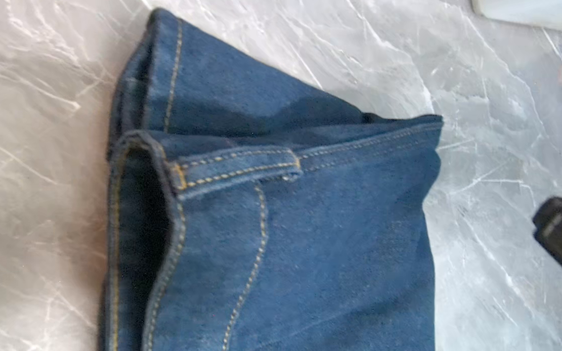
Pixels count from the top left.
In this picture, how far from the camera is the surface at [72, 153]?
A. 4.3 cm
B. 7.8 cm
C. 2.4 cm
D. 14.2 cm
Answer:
D
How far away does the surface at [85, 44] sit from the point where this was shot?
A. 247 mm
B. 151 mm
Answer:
B
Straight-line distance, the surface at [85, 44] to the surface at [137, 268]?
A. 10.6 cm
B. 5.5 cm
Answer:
A
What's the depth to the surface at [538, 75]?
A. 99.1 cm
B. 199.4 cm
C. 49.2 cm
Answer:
C
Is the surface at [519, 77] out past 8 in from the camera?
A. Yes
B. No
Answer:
A
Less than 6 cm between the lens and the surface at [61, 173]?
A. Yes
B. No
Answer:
B
